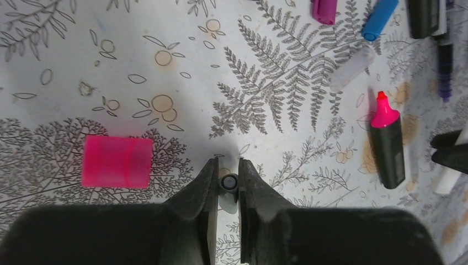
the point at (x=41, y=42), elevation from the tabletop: 0.0 cm.
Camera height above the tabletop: 13.7 cm.
